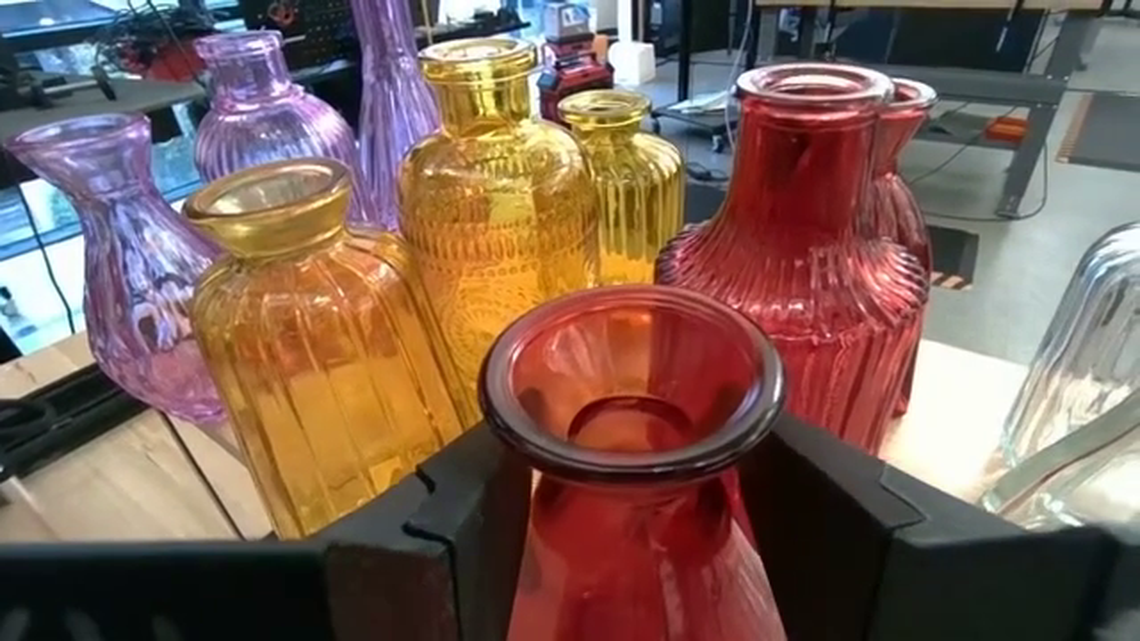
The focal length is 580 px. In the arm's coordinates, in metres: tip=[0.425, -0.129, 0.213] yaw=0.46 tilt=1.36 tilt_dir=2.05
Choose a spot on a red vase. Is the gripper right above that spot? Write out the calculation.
Red vase: at (631, 381)
Spot straight below the gripper: (637, 421)
Error right in the picture ≈ -0.001 m
Error up in the picture ≈ -0.002 m
Picture right, in the arm's axes = (cos(yaw), sin(yaw)) = (cos(0.46), sin(0.46)) = (0.896, 0.444)
Picture up, in the arm's axes = (-sin(yaw), cos(yaw)) = (-0.444, 0.896)
Move = error right × picture right + error up × picture up = -0.001 × (0.896, 0.444) + (-0.002) × (-0.444, 0.896) = (0.000, -0.002) m
Goal = tip + move = (0.425, -0.129) + (0.000, -0.002) = (0.425, -0.131) m
Distance to move = √(0.000² + (-0.002)²) = 0.002 m
Lined up (within 0.02 m)? 0.002 < 0.02, so yes
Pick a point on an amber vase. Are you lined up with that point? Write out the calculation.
Amber vase: at (496, 189)
Spot straight below the gripper: (637, 421)
Error right in the picture ≈ -0.033 m
Error up in the picture ≈ 0.075 m
Picture right, in the arm's axes = (cos(yaw), sin(yaw)) = (cos(0.46), sin(0.46)) = (0.896, 0.444)
Picture up, in the arm's axes = (-sin(yaw), cos(yaw)) = (-0.444, 0.896)
Move = error right × picture right + error up × picture up = -0.033 × (0.896, 0.444) + 0.075 × (-0.444, 0.896) = (-0.063, 0.053) m
Goal = tip + move = (0.425, -0.129) + (-0.063, 0.053) = (0.362, -0.076) m
Distance to move = √((-0.063)² + 0.053²) = 0.082 m
Lined up (within 0.02 m)? 0.082 ≥ 0.02, so no
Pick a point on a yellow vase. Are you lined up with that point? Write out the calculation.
Yellow vase: at (346, 397)
Spot straight below the gripper: (637, 421)
Error right in the picture ≈ -0.066 m
Error up in the picture ≈ 0.022 m
Picture right, in the arm's axes = (cos(yaw), sin(yaw)) = (cos(0.46), sin(0.46)) = (0.896, 0.444)
Picture up, in the arm's axes = (-sin(yaw), cos(yaw)) = (-0.444, 0.896)
Move = error right × picture right + error up × picture up = -0.066 × (0.896, 0.444) + 0.022 × (-0.444, 0.896) = (-0.069, -0.010) m
Goal = tip + move = (0.425, -0.129) + (-0.069, -0.010) = (0.356, -0.139) m
Distance to move = √((-0.069)² + (-0.010)²) = 0.070 m
Lined up (within 0.02 m)? 0.070 ≥ 0.02, so no
